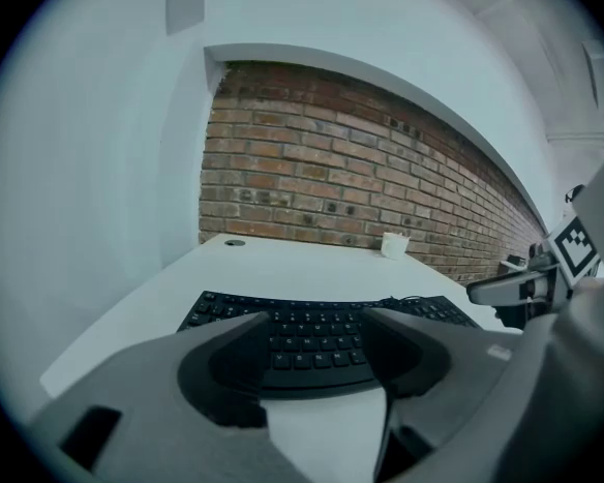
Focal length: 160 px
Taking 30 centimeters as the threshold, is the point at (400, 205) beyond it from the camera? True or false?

True

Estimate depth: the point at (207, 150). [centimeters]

About 47.2 centimeters

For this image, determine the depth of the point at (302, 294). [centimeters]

About 27.6 centimeters

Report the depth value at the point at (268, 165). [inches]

About 20.0 inches

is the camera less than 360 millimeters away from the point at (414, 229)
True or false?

False

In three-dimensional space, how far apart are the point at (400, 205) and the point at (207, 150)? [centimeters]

About 78.7 centimeters

